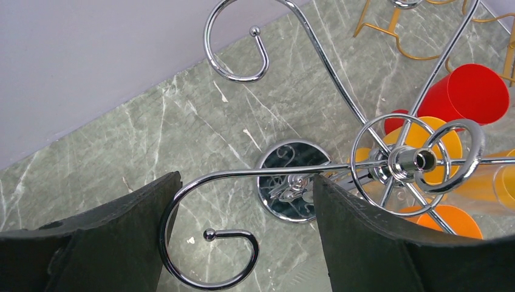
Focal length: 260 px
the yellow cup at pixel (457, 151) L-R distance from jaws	right by 256 millimetres
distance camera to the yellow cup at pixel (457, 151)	325 millimetres
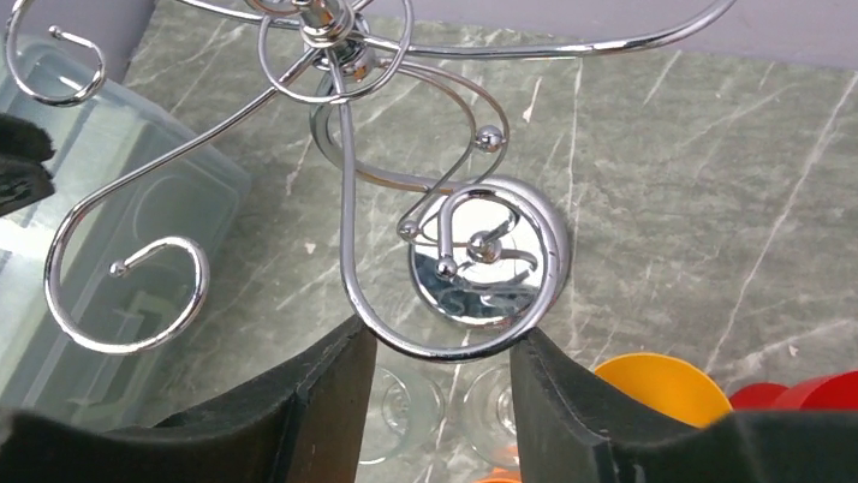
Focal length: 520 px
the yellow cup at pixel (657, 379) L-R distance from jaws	right by 119 millimetres
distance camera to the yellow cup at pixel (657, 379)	298 millimetres
